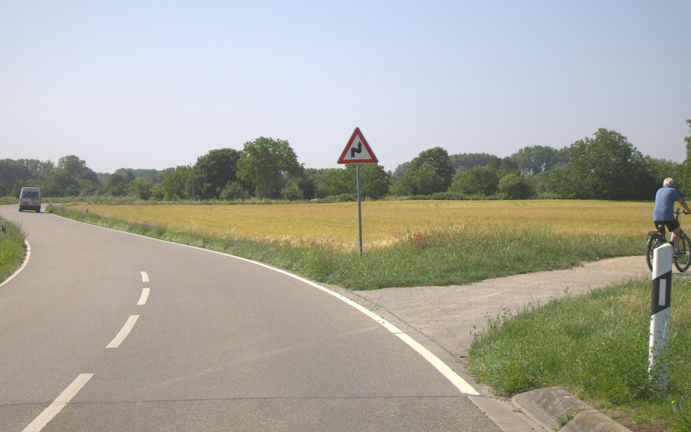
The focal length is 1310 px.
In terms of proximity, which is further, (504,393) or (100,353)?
(100,353)

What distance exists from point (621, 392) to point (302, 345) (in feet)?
18.0

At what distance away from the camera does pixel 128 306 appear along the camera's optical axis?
63.3 ft

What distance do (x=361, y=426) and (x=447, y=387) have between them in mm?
1836

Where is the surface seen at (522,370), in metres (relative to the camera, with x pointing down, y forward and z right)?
(1.18, 10.12, 1.37)

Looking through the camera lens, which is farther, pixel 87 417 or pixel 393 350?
pixel 393 350

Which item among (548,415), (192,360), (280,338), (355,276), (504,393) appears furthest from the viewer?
(355,276)

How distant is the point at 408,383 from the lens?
1060cm

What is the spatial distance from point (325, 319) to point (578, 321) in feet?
12.8

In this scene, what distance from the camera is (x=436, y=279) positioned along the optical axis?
2089cm

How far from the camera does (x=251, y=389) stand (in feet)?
33.9

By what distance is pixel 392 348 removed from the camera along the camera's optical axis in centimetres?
1296

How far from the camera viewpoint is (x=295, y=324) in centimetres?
1551

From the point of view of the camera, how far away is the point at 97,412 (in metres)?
9.38

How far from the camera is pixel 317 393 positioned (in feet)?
33.0

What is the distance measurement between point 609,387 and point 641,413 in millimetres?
405

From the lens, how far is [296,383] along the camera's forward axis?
10.7m

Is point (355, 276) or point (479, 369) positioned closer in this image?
point (479, 369)

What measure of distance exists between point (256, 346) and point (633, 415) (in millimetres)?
5893

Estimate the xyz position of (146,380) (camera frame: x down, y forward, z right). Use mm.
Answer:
(1373, 10986, -1675)

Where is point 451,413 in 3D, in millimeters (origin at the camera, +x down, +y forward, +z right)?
(1369, 9152, 739)

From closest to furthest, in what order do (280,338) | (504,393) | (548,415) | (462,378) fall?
(548,415)
(504,393)
(462,378)
(280,338)

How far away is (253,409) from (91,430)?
1.28 metres
